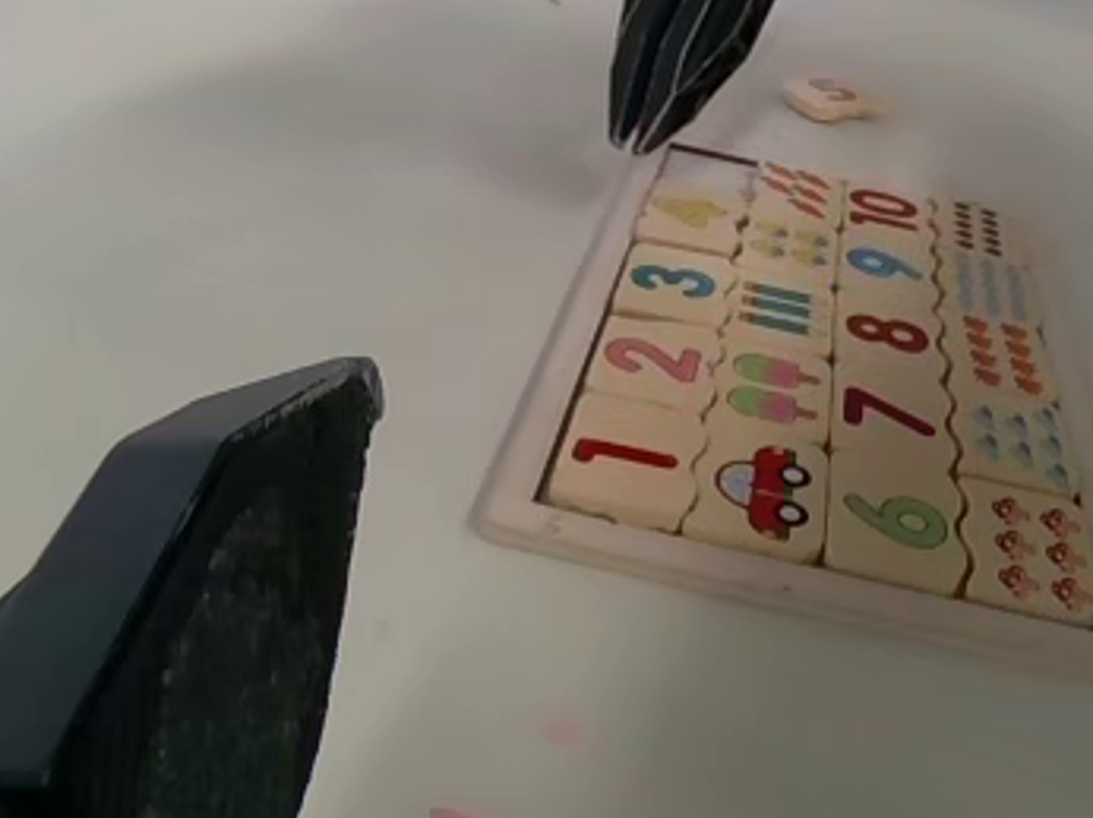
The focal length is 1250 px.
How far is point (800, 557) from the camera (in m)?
0.236
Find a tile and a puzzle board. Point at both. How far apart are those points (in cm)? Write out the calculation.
Tile: pixel (623, 469), depth ≈ 24.7 cm
Puzzle board: pixel (803, 405), depth ≈ 28.0 cm
Difference across the image ≈ 4.0 cm
Depth difference = 28.0 − 24.7 = 3.3 cm
Straight-line distance = √(difference across the image² + depth difference²) = √(4.0² + 3.3²) = 5.2 cm
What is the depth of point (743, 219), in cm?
35.9
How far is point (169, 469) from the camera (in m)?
0.071
